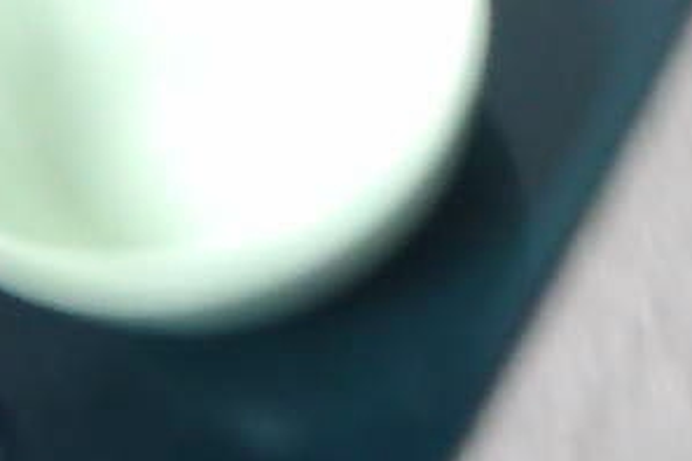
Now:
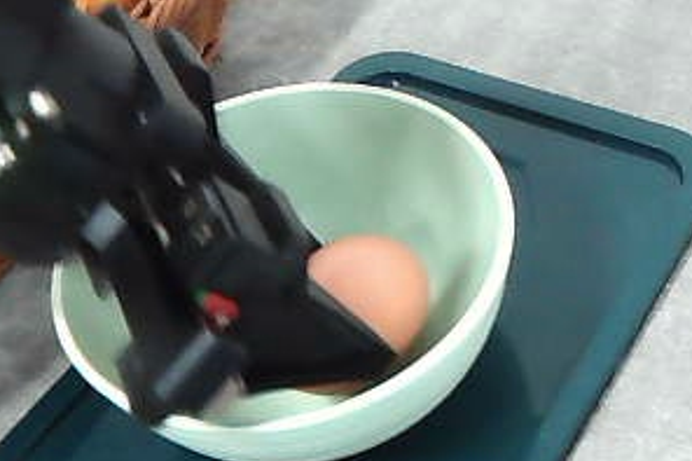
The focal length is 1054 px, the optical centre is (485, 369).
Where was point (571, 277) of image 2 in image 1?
[564, 26]
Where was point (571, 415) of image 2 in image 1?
[567, 208]
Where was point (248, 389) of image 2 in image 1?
moved
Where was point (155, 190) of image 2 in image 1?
moved
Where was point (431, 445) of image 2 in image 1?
[397, 253]
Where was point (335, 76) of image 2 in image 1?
out of view
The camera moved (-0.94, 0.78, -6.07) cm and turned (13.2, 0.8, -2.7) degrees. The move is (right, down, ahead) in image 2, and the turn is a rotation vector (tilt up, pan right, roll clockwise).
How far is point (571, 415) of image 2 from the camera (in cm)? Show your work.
In image 1: (567, 208)
Lens distortion: small
Corrected for the turn = (567, 208) rotated by (-13.2, -0.8, 2.7) degrees = (553, 456)
Shift in y = 456 - 415 = 41 px
Pixels from centre = 456 - 369 = 87 px
Depth = (focal length * move down - pixels from centre * move ahead) / shift = (1054 * 0.78 - 87 * (-6.07)) / 41 = (822.12 - (-528.09)) / 41 = 1350.21 / 41 = 32.9 cm
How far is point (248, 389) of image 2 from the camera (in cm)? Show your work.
In image 1: it moved, so can't triangulate
Depth: about 29.9 cm
